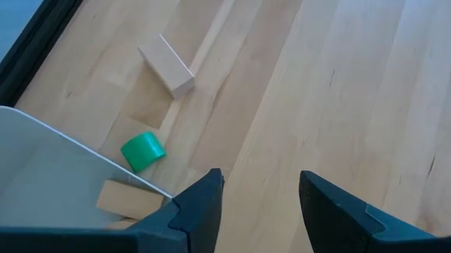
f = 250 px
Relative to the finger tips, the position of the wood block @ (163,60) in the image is higher.
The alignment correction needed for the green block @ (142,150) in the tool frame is 11.2 centimeters left and 4.7 centimeters down.
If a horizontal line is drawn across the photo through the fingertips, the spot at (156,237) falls below it.
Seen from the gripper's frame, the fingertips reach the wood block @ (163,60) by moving 9.3 centimeters left, 4.2 centimeters up and 18.8 centimeters forward.
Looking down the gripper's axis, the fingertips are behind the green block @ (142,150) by 14.6 centimeters.
